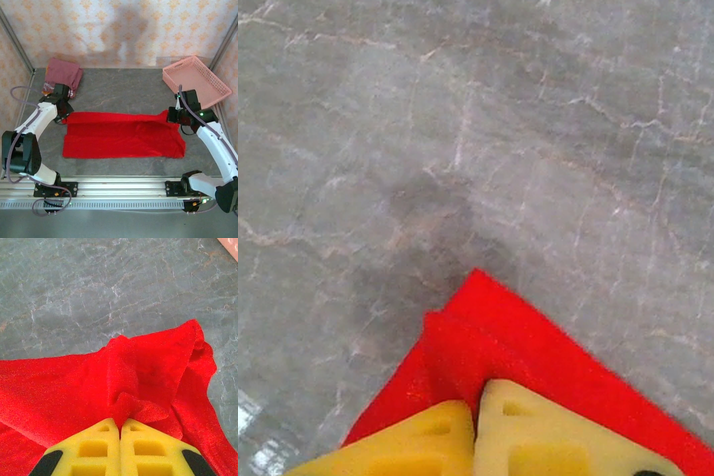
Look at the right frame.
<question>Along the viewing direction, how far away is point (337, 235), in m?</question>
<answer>Roughly 0.181 meters.</answer>
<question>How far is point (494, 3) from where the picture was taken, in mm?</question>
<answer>It's 181 millimeters away.</answer>
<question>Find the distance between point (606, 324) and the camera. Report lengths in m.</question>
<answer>0.192 meters from the camera.</answer>
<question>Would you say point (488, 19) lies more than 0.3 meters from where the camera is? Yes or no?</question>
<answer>No.</answer>
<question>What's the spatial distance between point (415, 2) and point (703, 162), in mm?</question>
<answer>The distance is about 118 millimeters.</answer>
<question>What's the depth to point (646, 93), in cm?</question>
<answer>The depth is 18.7 centimeters.</answer>
